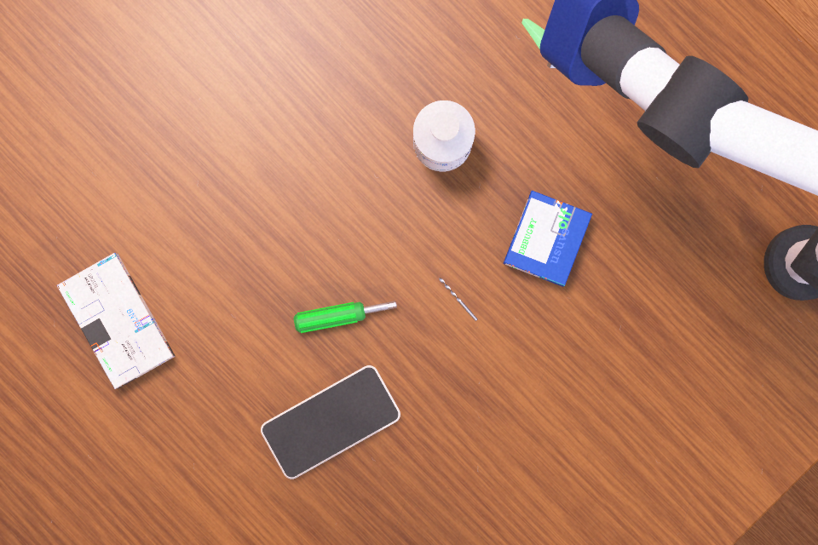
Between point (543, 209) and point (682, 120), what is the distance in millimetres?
525

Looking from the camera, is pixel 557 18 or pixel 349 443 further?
pixel 349 443

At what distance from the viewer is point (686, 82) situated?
55.07 inches

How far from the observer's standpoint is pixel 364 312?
75.29 inches

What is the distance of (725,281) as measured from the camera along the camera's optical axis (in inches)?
76.03

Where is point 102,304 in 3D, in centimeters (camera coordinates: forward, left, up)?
(190.6, 33.6, -3.5)

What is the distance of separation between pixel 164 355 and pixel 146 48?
34.4cm

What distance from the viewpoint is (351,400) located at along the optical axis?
1919mm

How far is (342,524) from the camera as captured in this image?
6.303ft

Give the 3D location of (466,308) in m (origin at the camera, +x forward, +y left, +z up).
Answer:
(1.927, -0.064, -0.040)

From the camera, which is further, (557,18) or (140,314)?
(140,314)

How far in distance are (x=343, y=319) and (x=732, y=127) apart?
2.093 feet

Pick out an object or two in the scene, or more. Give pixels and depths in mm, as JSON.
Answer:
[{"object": "box", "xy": [116, 320], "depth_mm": 1906}, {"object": "phone", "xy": [330, 421], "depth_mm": 1918}]

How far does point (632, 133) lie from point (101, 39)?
0.602 metres

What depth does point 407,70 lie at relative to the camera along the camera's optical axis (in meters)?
1.942

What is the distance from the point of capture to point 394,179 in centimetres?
193.7

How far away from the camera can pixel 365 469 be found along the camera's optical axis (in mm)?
1924
